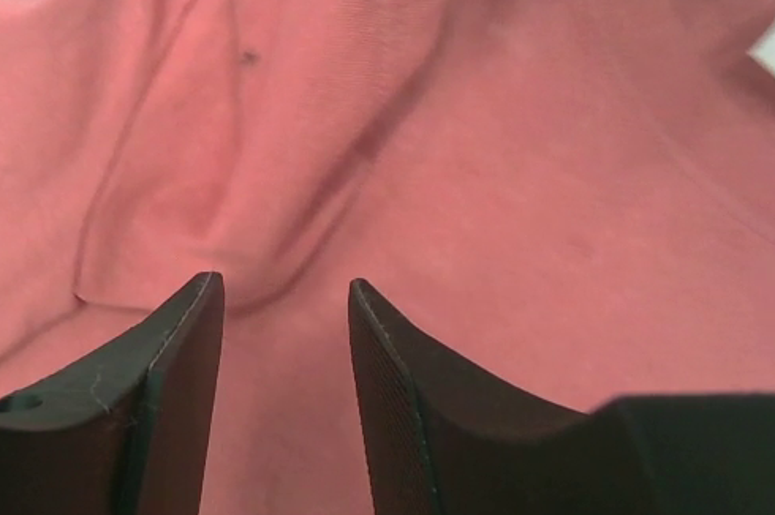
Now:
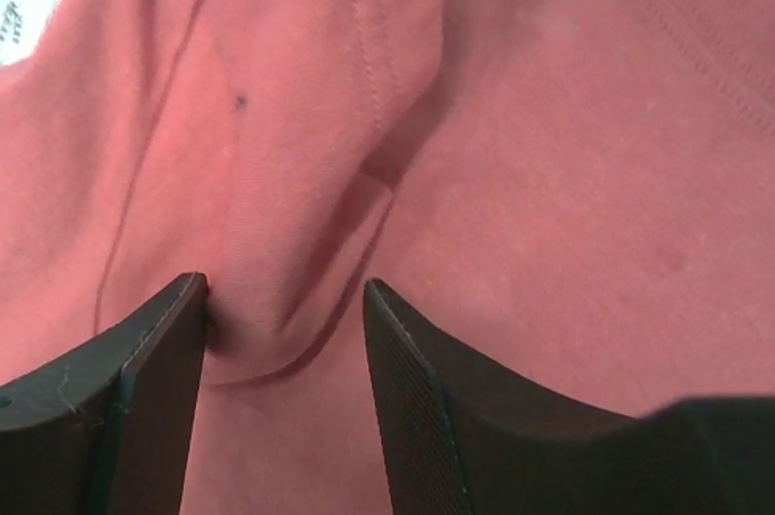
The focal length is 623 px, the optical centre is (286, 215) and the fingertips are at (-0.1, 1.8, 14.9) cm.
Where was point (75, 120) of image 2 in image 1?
[85, 54]
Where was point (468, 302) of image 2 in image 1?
[420, 265]
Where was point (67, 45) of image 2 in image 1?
out of view
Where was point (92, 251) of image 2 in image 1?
[83, 181]
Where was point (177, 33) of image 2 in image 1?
out of view
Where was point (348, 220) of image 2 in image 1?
[333, 183]
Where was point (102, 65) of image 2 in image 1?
[115, 5]
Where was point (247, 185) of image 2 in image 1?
[261, 138]
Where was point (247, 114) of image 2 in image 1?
[264, 74]
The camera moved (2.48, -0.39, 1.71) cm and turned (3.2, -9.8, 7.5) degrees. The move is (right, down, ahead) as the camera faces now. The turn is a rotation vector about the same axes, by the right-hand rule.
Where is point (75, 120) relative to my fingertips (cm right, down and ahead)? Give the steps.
In image 1: (85, 54)
Lens distortion: small
Corrected for the turn = (85, 54) rotated by (-3.2, 9.8, -7.5) degrees = (183, 116)
Disparity in x = 183 - 75 = 108 px
Pixels from centre = 183 - 286 = -103 px
Depth = (focal length × move right - pixels from centre × move ahead) / disparity = (623 × 2.48 - (-103) × 1.71) / 108 = (1545.04 - (-176.13)) / 108 = 1721.17 / 108 = 15.9 cm
Right of the camera = (x - centre x) × depth / focal length = (75 - 286) × 15.9 / 623 = -5.4 cm
Down from the camera = (y - centre y) × depth / focal length = (120 - 215) × 15.9 / 623 = -2.4 cm
Offset = (right, down, depth) - fingertips = (-5.4, -2.4, 15.9) - (-0.1, 1.8, 14.9) = (-5.3, -4.2, 1.0) cm
If I closed now, would that point be between the fingertips? no
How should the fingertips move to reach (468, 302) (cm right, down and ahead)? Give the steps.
In image 1: (420, 265)
Lens distortion: small
Corrected for the turn = (420, 265) rotated by (-3.2, 9.8, -7.5) degrees = (546, 278)
Disparity in x = 546 - 468 = 78 px
Pixels from centre = 546 - 286 = 260 px
Depth = (focal length × move right - pixels from centre × move ahead) / disparity = (623 × 2.48 - 260 × 1.71) / 78 = (1545.04 - 444.6) / 78 = 1100.44 / 78 = 14.1 cm
Right of the camera = (x - centre x) × depth / focal length = (468 - 286) × 14.1 / 623 = 4.1 cm
Down from the camera = (y - centre y) × depth / focal length = (302 - 215) × 14.1 / 623 = 2.0 cm
Offset = (right, down, depth) - fingertips = (4.1, 2.0, 14.1) - (-0.1, 1.8, 14.9) = (4.2, 0.2, -0.8) cm
If I closed now, would that point be between the fingertips? maybe
